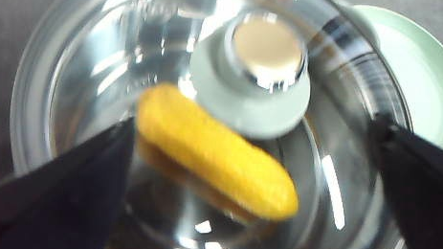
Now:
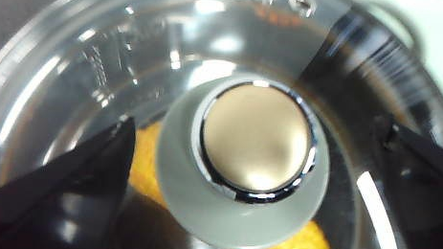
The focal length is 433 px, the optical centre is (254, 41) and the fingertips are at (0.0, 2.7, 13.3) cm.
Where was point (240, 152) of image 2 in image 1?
[257, 56]
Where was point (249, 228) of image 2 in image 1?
[258, 118]
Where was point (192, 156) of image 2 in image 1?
[224, 60]
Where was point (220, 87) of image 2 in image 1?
[239, 20]
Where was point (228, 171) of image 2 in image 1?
[250, 66]
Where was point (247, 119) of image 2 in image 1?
[262, 39]
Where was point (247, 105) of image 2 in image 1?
[260, 31]
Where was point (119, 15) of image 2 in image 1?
out of view
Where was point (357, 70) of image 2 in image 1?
[336, 71]
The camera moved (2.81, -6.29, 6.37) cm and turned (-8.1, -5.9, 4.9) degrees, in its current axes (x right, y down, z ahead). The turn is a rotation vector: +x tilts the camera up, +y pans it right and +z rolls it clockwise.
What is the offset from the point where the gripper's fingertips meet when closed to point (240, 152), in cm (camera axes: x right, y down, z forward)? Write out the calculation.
In image 1: (257, 56)
Lens distortion: small
Corrected for the turn = (257, 56) rotated by (8.1, 5.9, -4.9) degrees = (301, -8)
Disparity in y = -8 − 152 = -160 px
Pixels from centre = -8 − 41 = -49 px
Depth = (focal length × move down − pixels from centre × move ahead) / disparity = (433 × (-6.29) − (-49) × 6.37) / (-160) = (-2723.57 − (-312.13)) / (-160) = -2411.44 / (-160) = 15.1 cm
Right of the camera = (x − centre x) × depth / focal length = (240 − 254) × 15.1 / 433 = -0.5 cm
Down from the camera = (y − centre y) × depth / focal length = (152 − 41) × 15.1 / 433 = 3.9 cm
Offset = (right, down, depth) − fingertips = (-0.5, 3.9, 15.1) − (0.0, 2.7, 13.3) = (-0.5, 1.2, 1.8) cm
Between the fingers? maybe
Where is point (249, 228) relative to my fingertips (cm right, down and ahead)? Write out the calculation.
In image 1: (258, 118)
Lens distortion: small
Corrected for the turn = (258, 118) rotated by (8.1, 5.9, -4.9) degrees = (306, 54)
Disparity in y = 54 − 228 = -174 px
Pixels from centre = 54 − 41 = 13 px
Depth = (focal length × move down − pixels from centre × move ahead) / disparity = (433 × (-6.29) − 13 × 6.37) / (-174) = (-2723.57 − 82.81) / (-174) = -2806.38 / (-174) = 16.1 cm
Right of the camera = (x − centre x) × depth / focal length = (249 − 254) × 16.1 / 433 = -0.2 cm
Down from the camera = (y − centre y) × depth / focal length = (228 − 41) × 16.1 / 433 = 7.0 cm
Offset = (right, down, depth) − fingertips = (-0.2, 7.0, 16.1) − (0.0, 2.7, 13.3) = (-0.2, 4.3, 2.8) cm
Between the fingers? no
